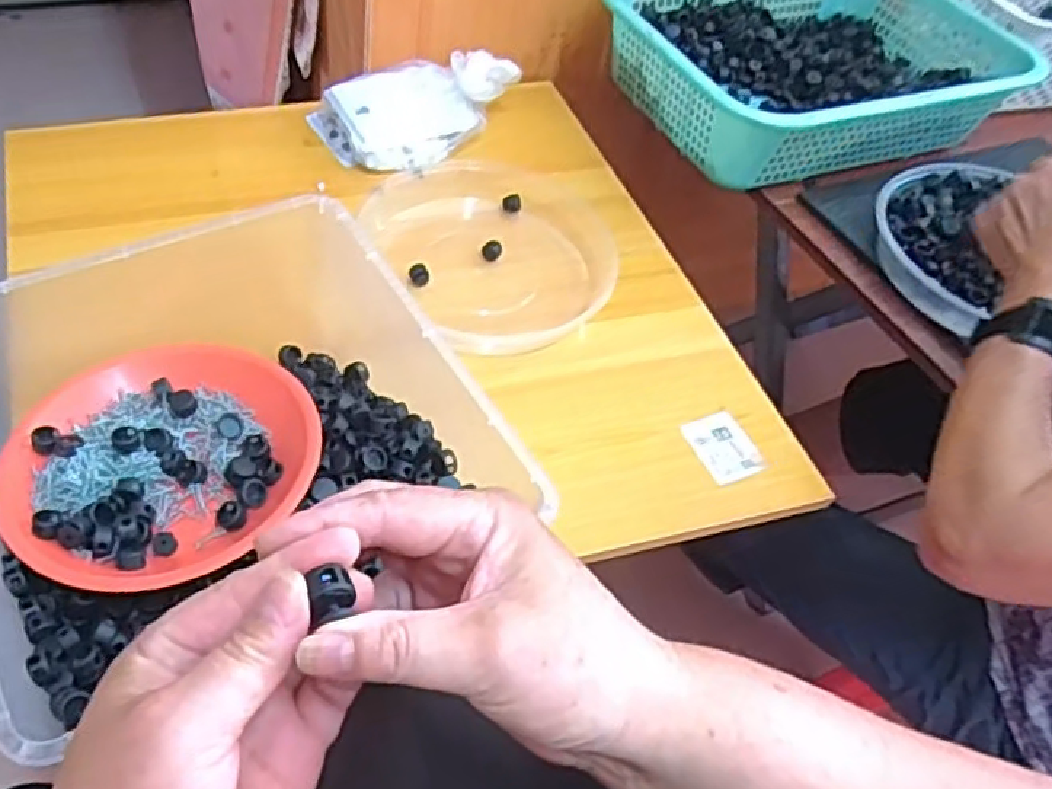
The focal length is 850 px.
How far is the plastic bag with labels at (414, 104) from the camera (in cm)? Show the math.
Edges: (311, 129), (522, 73)
Actual span ≈ 23.4 cm
Apparent span = √((522 − 311)² + (129 − 73)²) = 218 px
Distance = focal length × actual span ÷ apparent span = 850 × 23.4 ÷ 218 = 91.2 cm
